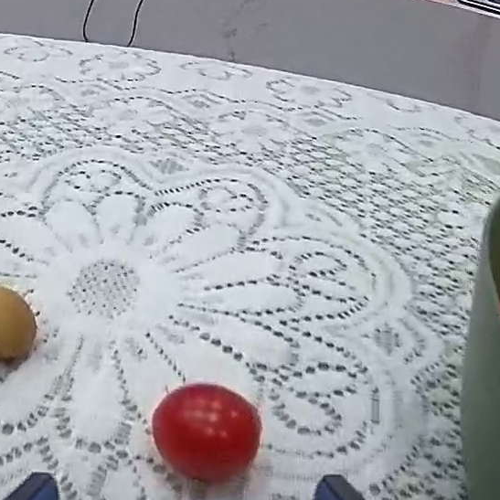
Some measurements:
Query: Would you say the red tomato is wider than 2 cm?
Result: Yes
